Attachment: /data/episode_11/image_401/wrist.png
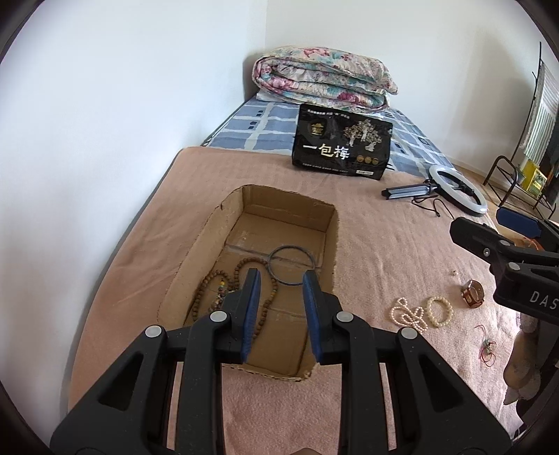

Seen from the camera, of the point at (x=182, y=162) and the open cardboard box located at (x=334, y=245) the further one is the point at (x=182, y=162).
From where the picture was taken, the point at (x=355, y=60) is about 30.9 inches away.
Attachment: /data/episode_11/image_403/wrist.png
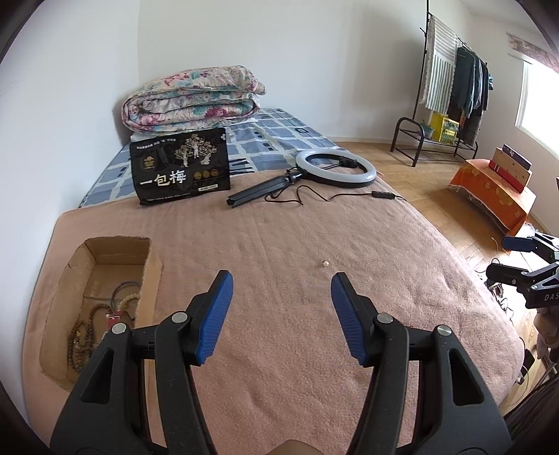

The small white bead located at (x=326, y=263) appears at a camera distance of 13.8 inches.
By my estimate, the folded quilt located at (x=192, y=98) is 34.5 inches from the camera.
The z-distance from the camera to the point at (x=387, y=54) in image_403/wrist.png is 53.9 inches.
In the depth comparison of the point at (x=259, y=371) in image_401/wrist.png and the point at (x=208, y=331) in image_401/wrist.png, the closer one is the point at (x=208, y=331) in image_401/wrist.png.
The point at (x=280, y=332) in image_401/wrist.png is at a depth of 9.6 inches.
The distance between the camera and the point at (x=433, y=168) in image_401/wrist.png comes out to 22.5 inches.
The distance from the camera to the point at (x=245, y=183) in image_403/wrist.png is 21.1 inches.
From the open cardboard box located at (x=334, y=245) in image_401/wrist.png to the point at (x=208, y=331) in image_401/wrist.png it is 9.6 inches.
